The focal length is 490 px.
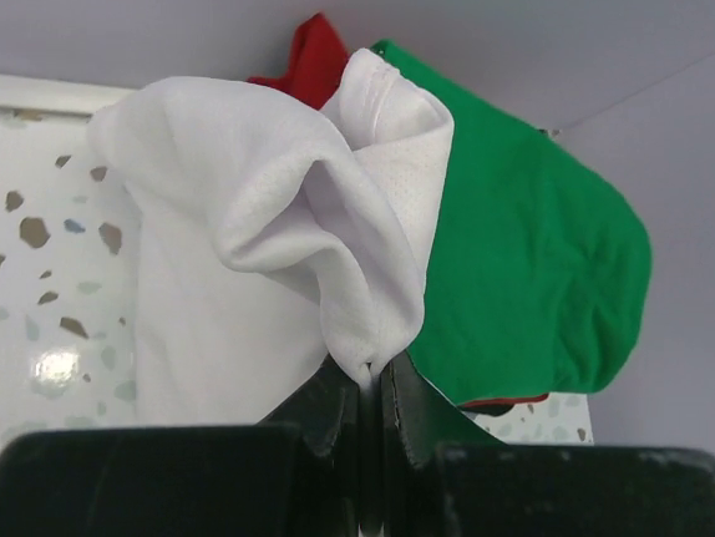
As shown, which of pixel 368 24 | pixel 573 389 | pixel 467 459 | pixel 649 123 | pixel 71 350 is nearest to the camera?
pixel 467 459

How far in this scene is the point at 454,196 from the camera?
297mm

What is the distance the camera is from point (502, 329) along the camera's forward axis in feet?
0.975

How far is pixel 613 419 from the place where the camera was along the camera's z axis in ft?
1.606

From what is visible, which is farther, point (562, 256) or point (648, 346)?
point (648, 346)

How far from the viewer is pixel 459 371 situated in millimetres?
279

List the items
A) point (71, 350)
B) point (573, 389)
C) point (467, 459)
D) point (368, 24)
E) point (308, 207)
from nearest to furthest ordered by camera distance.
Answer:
1. point (467, 459)
2. point (308, 207)
3. point (71, 350)
4. point (368, 24)
5. point (573, 389)

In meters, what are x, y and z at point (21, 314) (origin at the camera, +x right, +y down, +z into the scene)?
(-0.193, 0.027, 0.285)

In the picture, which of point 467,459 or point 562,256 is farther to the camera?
point 562,256

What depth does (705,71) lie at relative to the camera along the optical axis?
0.415 meters

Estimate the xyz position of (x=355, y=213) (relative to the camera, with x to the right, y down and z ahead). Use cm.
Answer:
(0.0, -1.2, 11.0)

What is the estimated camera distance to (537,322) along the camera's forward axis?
0.315 meters

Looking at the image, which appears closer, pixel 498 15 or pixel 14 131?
pixel 14 131

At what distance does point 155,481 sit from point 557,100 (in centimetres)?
51.2

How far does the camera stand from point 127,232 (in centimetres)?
31.9

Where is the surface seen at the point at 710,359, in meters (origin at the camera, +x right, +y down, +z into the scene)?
(0.309, 0.079, 0.411)

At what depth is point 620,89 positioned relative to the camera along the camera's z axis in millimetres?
456

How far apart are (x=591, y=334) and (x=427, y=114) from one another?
0.842 feet

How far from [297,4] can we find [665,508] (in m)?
0.311

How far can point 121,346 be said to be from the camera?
0.306 m

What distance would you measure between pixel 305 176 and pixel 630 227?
298 mm

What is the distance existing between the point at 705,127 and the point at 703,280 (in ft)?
0.438

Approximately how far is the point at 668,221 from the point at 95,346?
0.480 meters
